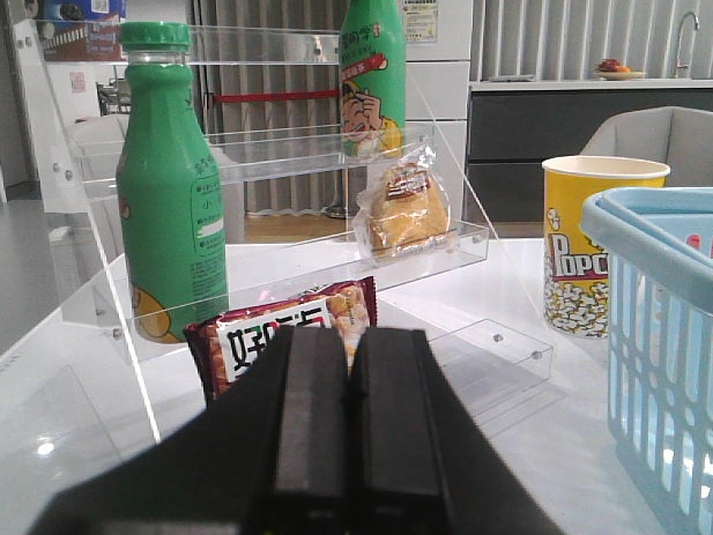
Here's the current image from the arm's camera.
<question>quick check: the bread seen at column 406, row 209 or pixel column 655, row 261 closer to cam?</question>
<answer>Pixel column 655, row 261.</answer>
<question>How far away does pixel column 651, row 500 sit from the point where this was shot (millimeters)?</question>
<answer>376 mm.</answer>
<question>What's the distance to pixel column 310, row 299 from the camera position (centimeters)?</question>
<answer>38.6 cm.</answer>
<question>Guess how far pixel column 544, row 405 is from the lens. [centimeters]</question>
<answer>49.2 cm.</answer>
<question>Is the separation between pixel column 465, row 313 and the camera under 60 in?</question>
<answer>Yep.</answer>
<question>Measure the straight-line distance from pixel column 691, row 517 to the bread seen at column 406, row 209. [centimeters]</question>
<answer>29.9 cm.</answer>
